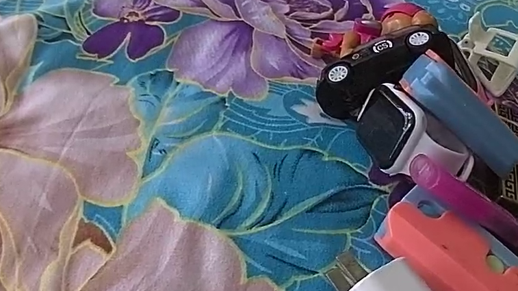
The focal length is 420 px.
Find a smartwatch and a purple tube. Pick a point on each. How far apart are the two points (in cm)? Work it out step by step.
Smartwatch: at (396, 130), depth ≈ 18.0 cm
Purple tube: at (457, 195), depth ≈ 16.6 cm
Difference in the image plane ≈ 3.7 cm
Depth difference = 18.0 - 16.6 = 1.4 cm
Total distance = sqrt(difference in the image plane^2 + depth difference^2) = sqrt(3.7^2 + 1.4^2) = 4.0 cm
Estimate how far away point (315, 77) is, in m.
0.240
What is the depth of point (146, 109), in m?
0.204
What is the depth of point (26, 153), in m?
0.176
